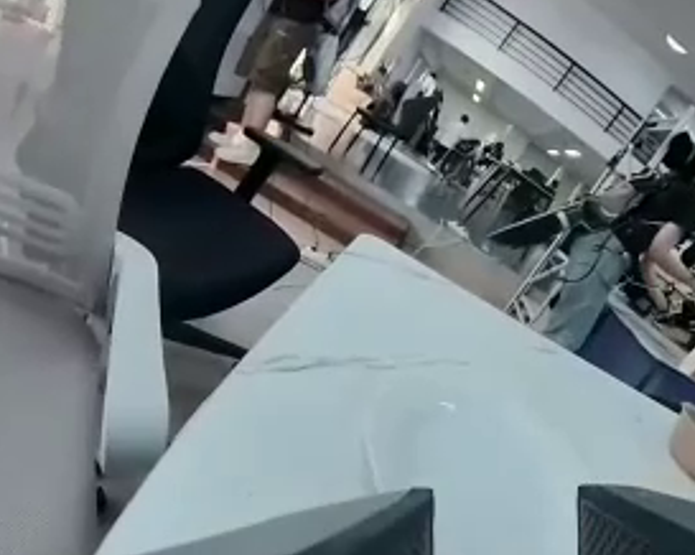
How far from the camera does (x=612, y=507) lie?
6.2 cm

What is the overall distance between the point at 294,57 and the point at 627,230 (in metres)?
2.095

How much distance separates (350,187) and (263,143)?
1886 mm

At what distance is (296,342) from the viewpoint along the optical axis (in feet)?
0.728

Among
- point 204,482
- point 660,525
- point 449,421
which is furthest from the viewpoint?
point 449,421

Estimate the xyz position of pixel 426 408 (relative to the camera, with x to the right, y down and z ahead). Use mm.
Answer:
(43, 77, 216)

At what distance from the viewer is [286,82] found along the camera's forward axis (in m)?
2.394

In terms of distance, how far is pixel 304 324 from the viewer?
24.0 centimetres

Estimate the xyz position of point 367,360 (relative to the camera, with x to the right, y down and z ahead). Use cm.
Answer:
(1.1, 5.0, 23.5)

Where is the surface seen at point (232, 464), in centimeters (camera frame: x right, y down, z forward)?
(-4.6, 6.7, 14.2)

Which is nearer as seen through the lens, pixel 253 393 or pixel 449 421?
pixel 253 393

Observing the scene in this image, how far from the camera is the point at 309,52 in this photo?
230.7 cm

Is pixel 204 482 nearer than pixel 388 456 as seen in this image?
Yes

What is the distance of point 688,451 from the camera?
0.258 meters

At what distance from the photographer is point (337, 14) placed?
2.129 m

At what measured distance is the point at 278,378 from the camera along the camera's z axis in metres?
0.192

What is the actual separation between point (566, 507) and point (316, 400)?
15.6cm

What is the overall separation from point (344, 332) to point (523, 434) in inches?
5.44

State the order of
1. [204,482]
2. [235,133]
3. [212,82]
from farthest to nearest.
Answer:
[235,133]
[212,82]
[204,482]

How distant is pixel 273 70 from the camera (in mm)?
2280

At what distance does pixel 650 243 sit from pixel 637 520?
162.8 centimetres

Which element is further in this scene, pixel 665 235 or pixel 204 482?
pixel 665 235

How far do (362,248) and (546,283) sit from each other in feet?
8.360
